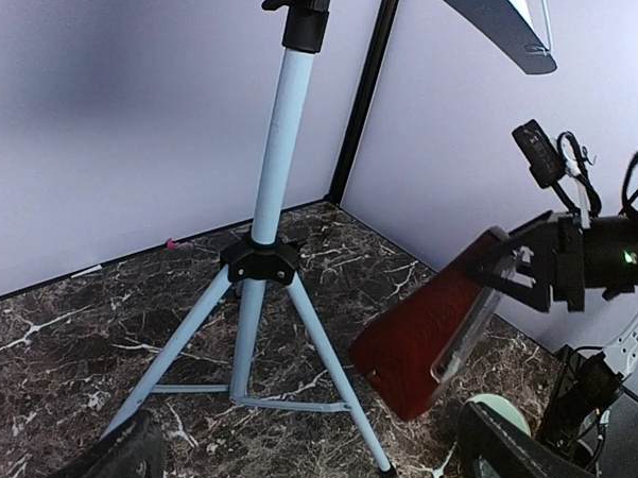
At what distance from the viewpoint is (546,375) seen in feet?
1.937

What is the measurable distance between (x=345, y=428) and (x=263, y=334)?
191 mm

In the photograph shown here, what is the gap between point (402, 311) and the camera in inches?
13.38

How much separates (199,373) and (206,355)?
1.34 inches

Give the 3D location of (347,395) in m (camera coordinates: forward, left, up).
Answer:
(0.319, -0.028, -0.146)

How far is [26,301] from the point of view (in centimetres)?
44.0

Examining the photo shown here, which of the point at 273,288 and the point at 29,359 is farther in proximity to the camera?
the point at 273,288

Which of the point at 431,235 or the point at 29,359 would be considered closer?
the point at 29,359

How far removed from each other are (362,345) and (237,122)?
0.484 metres

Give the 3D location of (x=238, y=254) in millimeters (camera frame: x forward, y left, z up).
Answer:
(266, 60, -11)

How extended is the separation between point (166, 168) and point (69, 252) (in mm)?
227

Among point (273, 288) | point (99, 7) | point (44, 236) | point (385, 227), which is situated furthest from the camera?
point (385, 227)

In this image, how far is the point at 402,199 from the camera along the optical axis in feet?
2.976

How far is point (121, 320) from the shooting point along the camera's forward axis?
48.3cm

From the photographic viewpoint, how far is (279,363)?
503 mm

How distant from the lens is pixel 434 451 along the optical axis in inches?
16.78

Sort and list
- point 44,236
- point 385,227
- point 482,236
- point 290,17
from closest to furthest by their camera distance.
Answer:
point 290,17 → point 482,236 → point 44,236 → point 385,227

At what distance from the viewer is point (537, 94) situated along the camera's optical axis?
61.1 cm

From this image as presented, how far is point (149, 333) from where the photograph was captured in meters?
0.480

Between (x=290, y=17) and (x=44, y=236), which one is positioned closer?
(x=290, y=17)

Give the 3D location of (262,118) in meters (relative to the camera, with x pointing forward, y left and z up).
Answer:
(0.702, 0.112, 0.243)

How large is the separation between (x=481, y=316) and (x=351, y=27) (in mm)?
706

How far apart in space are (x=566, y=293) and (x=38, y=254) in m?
0.688
